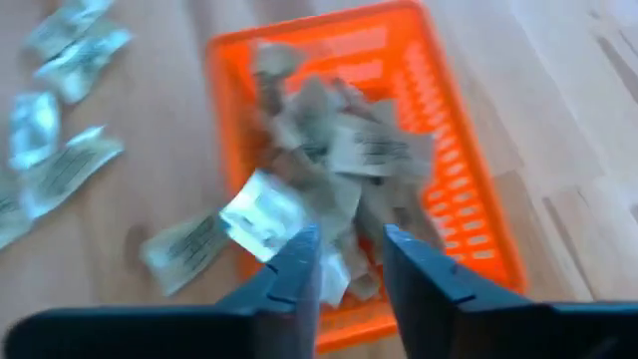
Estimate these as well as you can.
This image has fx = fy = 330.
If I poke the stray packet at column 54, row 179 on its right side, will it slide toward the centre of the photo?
no

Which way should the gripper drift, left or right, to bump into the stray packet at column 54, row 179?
left

